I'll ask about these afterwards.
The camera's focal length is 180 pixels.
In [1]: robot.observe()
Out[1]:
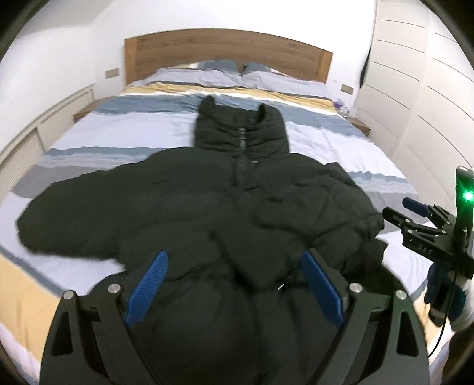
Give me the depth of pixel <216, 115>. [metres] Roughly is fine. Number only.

0.47

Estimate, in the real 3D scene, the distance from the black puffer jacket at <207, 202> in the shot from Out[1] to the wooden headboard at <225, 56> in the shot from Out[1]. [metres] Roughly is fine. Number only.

1.47

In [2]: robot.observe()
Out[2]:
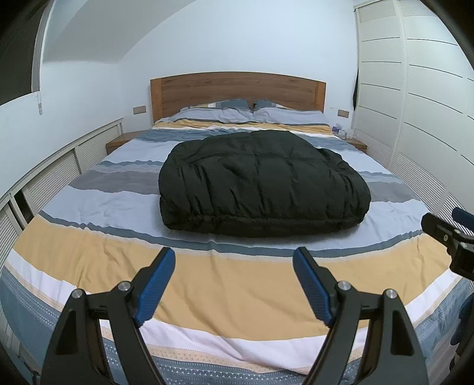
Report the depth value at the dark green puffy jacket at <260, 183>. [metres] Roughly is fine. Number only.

0.37

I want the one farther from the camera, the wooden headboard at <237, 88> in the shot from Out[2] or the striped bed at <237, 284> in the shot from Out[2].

wooden headboard

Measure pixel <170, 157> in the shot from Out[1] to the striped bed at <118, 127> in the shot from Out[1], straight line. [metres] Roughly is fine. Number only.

0.43

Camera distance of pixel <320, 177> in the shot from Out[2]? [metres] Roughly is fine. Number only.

0.39

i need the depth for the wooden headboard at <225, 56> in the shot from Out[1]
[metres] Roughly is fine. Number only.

1.17

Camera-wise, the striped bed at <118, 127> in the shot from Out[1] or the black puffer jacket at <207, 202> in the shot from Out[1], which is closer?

black puffer jacket

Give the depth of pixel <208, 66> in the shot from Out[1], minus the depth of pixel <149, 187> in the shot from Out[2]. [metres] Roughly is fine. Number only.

0.55

